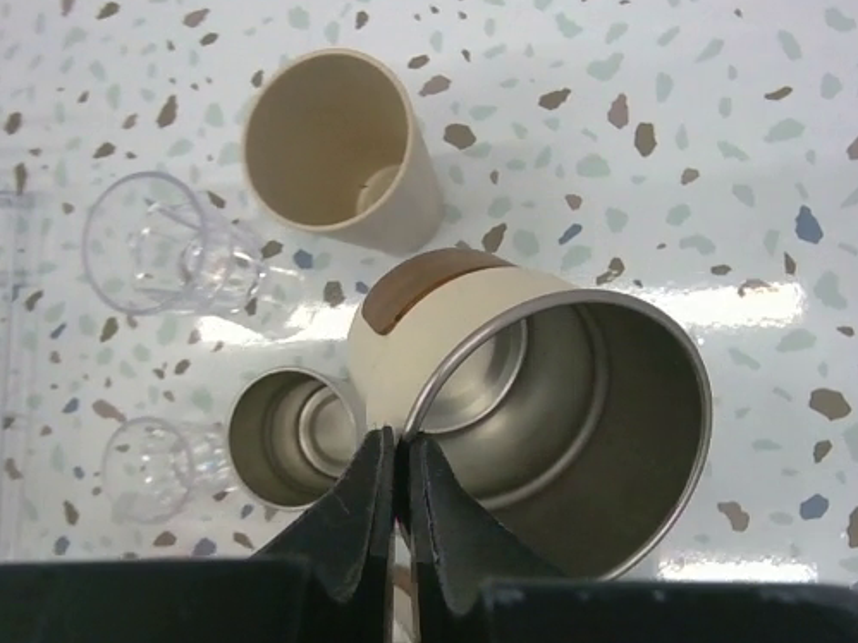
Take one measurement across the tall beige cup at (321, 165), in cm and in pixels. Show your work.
True size ≈ 8.7 cm
Edge pixels: (253, 189), (420, 132)
Apparent size = √((420 - 253)² + (189 - 132)²) = 176 px
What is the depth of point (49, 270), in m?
0.511
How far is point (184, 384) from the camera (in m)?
0.476
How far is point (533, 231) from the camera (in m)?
0.415
